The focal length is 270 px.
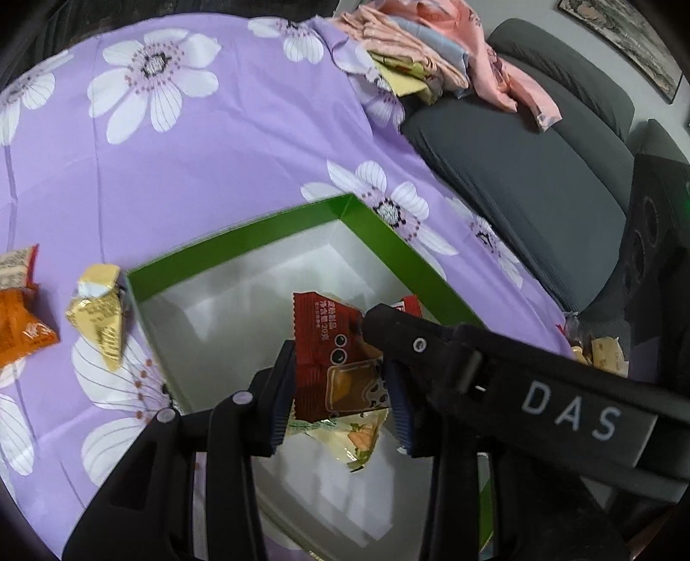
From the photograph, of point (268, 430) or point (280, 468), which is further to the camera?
point (280, 468)

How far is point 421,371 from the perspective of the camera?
82mm

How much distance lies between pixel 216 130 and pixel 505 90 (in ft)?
2.218

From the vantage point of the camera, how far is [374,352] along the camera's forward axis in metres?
0.120

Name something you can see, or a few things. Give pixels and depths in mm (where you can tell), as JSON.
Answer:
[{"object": "grey sofa", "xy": [518, 173], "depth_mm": 481}, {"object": "orange packet", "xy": [17, 328]}, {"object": "red snack packet", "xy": [328, 341], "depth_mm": 116}, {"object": "green-rimmed white box", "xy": [242, 242], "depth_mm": 180}, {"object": "gold packet", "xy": [101, 311]}]

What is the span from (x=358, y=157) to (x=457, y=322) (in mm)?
341

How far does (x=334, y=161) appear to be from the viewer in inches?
15.69

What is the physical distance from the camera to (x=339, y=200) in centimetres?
23.1

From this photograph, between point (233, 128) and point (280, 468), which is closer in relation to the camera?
point (280, 468)

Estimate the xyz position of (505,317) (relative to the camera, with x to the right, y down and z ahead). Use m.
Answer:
(0.242, 0.053, 0.349)

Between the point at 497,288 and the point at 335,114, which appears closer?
the point at 497,288

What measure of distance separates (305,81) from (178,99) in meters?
0.229

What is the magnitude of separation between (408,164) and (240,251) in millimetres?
486

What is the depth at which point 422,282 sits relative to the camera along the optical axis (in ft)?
0.727

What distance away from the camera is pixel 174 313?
0.577ft

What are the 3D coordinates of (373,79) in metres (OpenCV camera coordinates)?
(0.052, -0.385, 0.391)

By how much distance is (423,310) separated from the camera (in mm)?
233

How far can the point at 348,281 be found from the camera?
0.266m
